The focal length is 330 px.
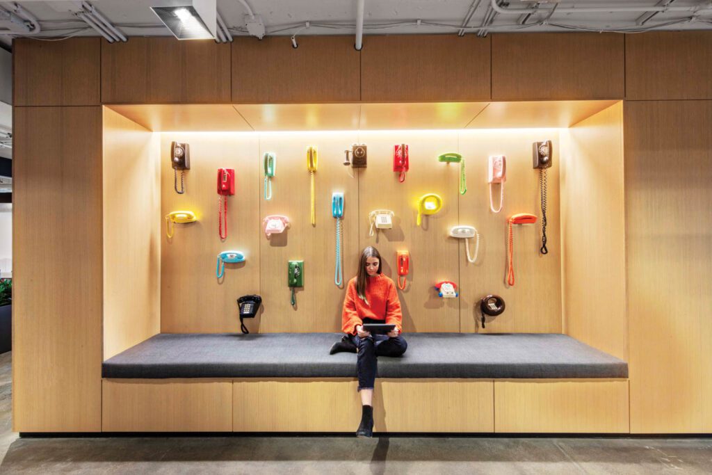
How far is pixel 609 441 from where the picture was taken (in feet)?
7.93

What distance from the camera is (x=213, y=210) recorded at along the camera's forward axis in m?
3.25

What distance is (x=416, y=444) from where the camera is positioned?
7.80ft

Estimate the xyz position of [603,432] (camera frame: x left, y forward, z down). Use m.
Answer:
(-1.84, 2.43, 1.45)

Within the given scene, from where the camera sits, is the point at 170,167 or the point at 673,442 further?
the point at 170,167

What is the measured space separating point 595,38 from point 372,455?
3.53 meters

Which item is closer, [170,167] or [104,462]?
[104,462]

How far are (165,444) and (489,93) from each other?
11.8 feet

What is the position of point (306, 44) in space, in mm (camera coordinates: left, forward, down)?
(386, 2574, -1515)

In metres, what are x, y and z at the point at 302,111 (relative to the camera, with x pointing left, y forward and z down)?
(0.44, 2.72, -1.05)

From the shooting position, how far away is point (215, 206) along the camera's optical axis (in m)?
3.25

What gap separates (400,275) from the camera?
3.13 meters

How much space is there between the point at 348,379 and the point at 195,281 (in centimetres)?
182

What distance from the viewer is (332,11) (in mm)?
2354

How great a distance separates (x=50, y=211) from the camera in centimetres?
254

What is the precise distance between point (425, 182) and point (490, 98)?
3.07ft

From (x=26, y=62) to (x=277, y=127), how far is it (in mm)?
1929

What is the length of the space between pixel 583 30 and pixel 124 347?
4.48m

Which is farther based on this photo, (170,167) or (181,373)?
(170,167)

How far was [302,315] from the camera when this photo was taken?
320cm

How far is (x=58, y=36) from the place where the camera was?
253 cm
